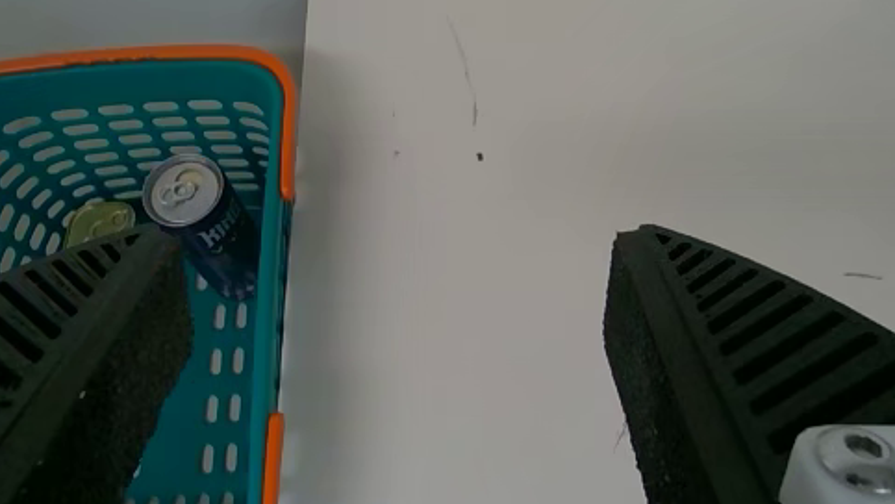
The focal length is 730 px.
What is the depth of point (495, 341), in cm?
44.4
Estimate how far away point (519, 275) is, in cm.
46.2
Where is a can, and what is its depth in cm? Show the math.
Pixel: (102, 217)
Opposite edges: (68, 228), (131, 208)
Size in pixels = sqrt((131 - 68)^2 + (228 - 208)^2) = 66 px
Physical size: about 5.3 cm
Distance = focal length * physical size / size in pixels = 730 * 5.3 / 66 = 58.6 cm
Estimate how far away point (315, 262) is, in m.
0.47
